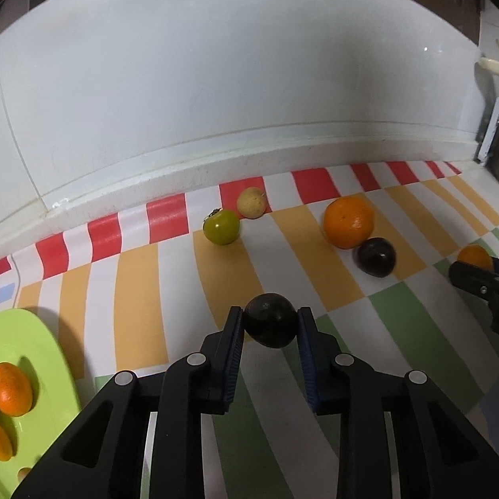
The width across the pale yellowish fruit at (x=251, y=202) works out to 1.1 inches.
To fit around the dark plum at (x=270, y=324), the fingers should spread 1.1 inches.
Depth comparison of the large orange at (x=348, y=221) and the dark plum at (x=270, y=324): the farther is the large orange.
Of the worktop at (x=412, y=339) and the green persimmon at (x=222, y=227), the camera is closer to the worktop.
The camera sees the pale yellowish fruit at (x=251, y=202) at a depth of 8.0 inches.
